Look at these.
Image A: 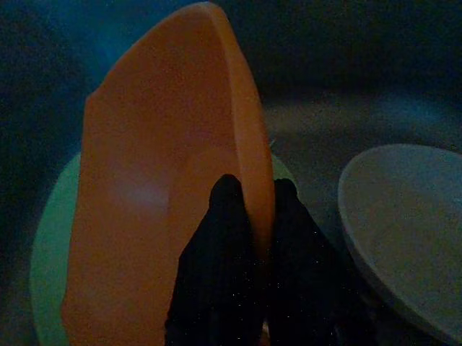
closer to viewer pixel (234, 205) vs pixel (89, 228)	Pixel (234, 205).
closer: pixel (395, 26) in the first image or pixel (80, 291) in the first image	Pixel (80, 291) in the first image.
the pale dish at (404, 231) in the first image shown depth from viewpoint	20 cm.
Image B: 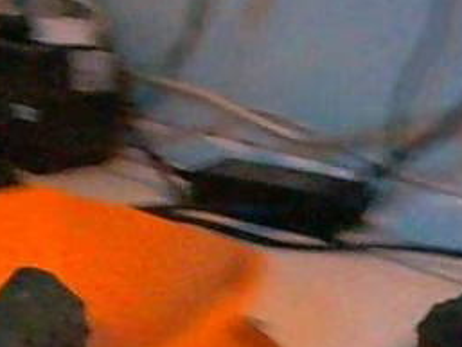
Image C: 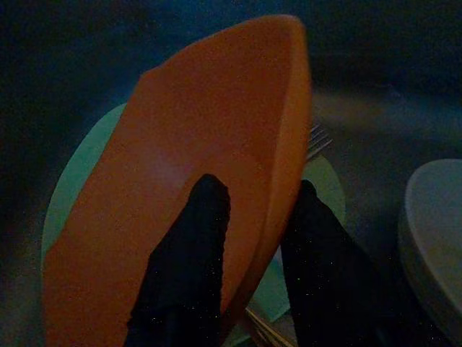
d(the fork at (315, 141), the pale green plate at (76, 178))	21 cm.
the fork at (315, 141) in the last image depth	26 cm.
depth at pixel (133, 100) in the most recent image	23 cm.
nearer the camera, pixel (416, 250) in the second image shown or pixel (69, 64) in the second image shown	Pixel (416, 250) in the second image shown.
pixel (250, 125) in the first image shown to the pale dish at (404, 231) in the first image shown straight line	18 cm.
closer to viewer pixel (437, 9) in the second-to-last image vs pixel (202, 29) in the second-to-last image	Pixel (437, 9) in the second-to-last image.
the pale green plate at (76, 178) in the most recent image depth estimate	24 cm.
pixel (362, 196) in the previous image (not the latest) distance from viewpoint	50 cm.
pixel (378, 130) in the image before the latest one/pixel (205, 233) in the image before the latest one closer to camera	Pixel (205, 233) in the image before the latest one.
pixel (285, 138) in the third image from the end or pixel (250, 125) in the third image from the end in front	Pixel (250, 125) in the third image from the end.
